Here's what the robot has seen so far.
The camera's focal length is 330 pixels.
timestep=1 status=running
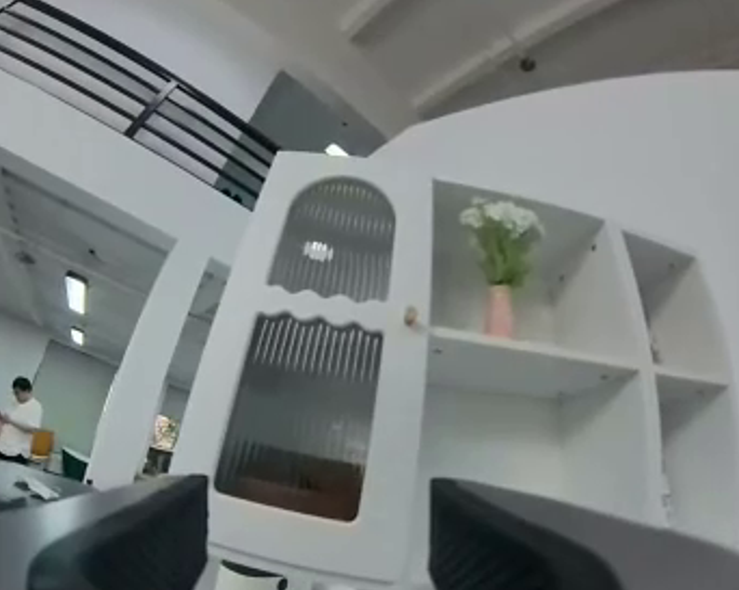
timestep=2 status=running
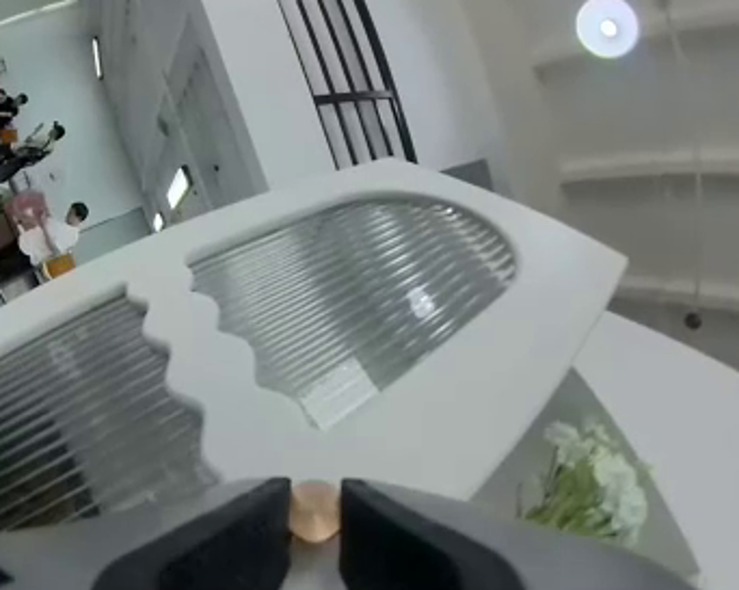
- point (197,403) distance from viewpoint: 0.4 feet
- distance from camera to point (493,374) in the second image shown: 0.6 feet
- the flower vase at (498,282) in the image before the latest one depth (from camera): 2.0 feet
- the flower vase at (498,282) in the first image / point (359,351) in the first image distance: 1.0 feet
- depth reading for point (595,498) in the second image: 0.8 feet
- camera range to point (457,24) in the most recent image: 9.3 feet
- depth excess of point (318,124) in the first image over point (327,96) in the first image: 2.0 feet
